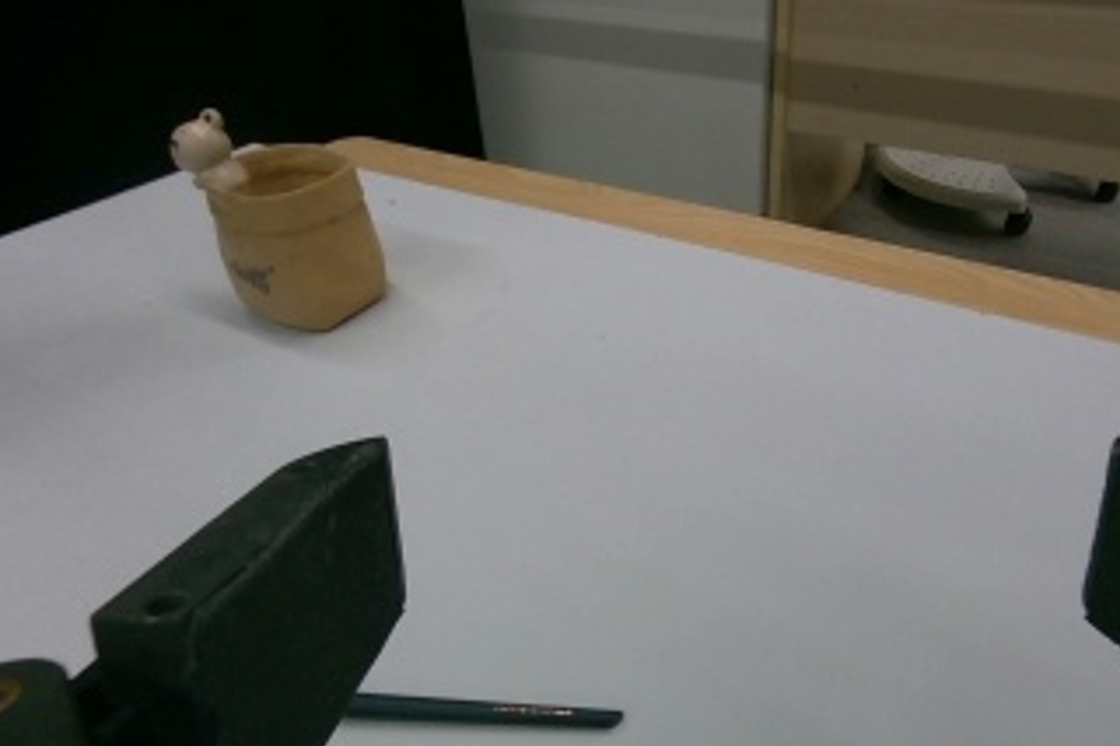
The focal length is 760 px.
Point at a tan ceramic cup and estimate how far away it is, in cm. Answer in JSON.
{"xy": [295, 236], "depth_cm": 37.1}
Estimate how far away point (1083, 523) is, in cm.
28.3
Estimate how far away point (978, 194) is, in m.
1.73
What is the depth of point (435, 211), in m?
0.53
